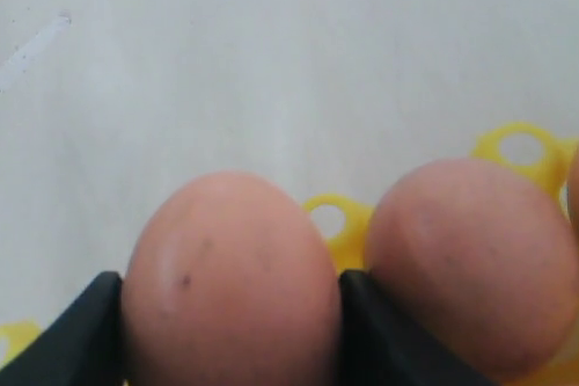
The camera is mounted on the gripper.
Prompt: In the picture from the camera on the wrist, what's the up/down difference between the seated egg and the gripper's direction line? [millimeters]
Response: 16 mm up.

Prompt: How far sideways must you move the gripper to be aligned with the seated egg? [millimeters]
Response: 46 mm right.

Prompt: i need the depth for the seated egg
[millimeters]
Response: Roughly 107 mm.

